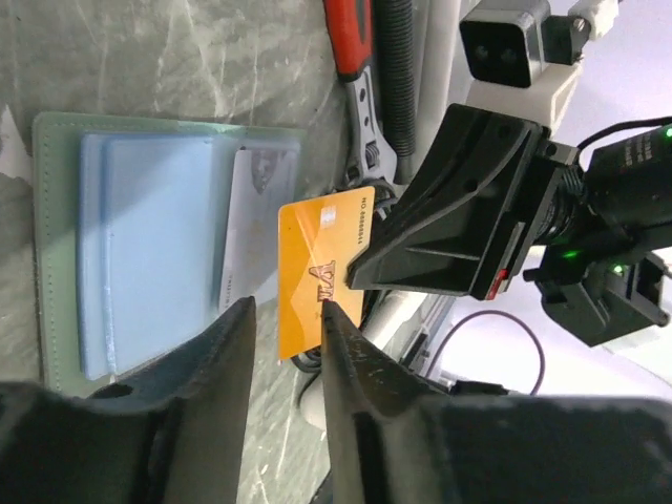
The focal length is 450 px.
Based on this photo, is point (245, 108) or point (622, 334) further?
point (622, 334)

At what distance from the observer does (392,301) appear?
47.7 cm

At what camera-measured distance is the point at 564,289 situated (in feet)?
1.047

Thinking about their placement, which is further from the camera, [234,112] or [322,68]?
[322,68]

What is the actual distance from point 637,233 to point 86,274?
30.9 cm

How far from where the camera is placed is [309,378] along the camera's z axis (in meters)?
0.377

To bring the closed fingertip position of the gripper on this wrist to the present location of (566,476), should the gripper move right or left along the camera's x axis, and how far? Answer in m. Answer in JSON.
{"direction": "right", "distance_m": 0.031}

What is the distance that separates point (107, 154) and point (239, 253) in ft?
0.292

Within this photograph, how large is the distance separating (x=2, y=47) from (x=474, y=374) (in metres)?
0.943

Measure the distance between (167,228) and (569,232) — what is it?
0.862ft

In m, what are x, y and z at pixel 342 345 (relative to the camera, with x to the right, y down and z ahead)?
(0.001, 0.021, 0.101)

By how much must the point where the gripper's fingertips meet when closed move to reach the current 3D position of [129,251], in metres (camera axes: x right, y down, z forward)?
(-0.063, -0.019, 0.021)

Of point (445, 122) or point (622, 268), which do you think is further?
point (622, 268)

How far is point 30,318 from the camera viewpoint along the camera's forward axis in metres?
0.151

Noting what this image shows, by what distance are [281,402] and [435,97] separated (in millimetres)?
285

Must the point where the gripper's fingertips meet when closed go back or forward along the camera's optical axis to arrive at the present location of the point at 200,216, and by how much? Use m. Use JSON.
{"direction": "forward", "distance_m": 0.051}

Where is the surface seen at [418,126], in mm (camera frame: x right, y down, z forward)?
(72, -111, 407)

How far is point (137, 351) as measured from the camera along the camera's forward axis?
0.184 meters

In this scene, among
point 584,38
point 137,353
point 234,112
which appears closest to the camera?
point 137,353

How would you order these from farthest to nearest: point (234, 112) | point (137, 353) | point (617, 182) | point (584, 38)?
1. point (617, 182)
2. point (584, 38)
3. point (234, 112)
4. point (137, 353)

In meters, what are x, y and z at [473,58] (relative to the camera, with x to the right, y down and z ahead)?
(0.079, -0.113, 0.268)

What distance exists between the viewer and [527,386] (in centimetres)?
87.9

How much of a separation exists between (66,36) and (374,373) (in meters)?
0.140

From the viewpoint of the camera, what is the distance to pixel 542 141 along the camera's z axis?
24.7 centimetres

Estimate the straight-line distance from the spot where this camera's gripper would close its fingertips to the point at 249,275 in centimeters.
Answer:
9.9

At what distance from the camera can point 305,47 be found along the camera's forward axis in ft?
0.830

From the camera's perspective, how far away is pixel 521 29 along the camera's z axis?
0.772 ft
